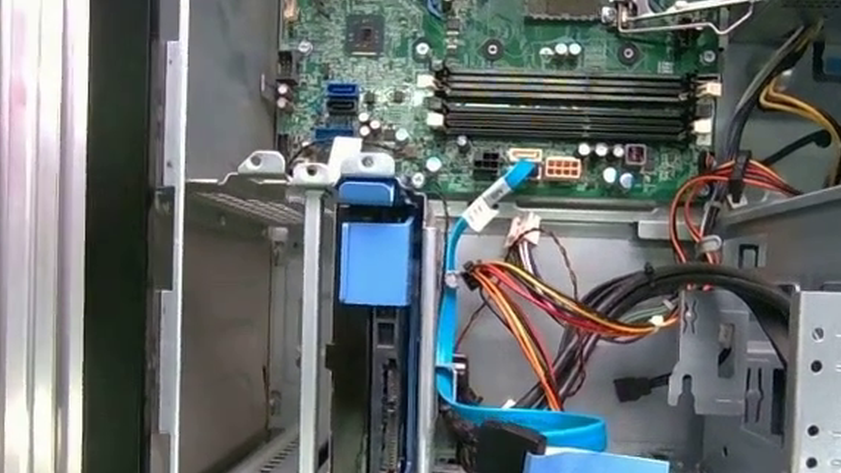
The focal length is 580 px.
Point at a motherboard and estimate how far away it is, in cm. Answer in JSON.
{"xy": [473, 56], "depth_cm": 32.8}
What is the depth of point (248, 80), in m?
0.30
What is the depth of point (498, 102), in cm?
32.5
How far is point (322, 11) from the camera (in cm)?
32.4
